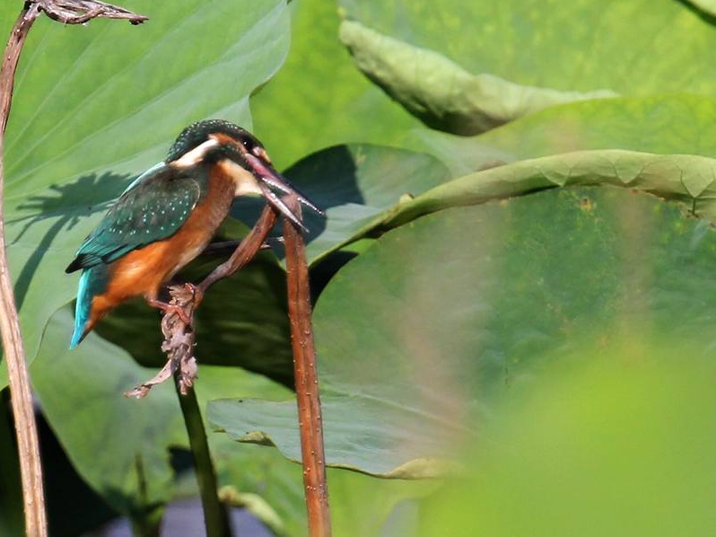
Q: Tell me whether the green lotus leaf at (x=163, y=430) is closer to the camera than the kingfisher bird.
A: no
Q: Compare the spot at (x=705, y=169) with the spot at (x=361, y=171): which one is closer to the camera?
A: the spot at (x=705, y=169)
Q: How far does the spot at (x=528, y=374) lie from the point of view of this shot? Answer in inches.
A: 31.1 in
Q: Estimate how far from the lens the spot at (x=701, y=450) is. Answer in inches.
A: 19.5 in
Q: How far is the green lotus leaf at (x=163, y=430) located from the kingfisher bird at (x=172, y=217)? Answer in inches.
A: 10.5 in
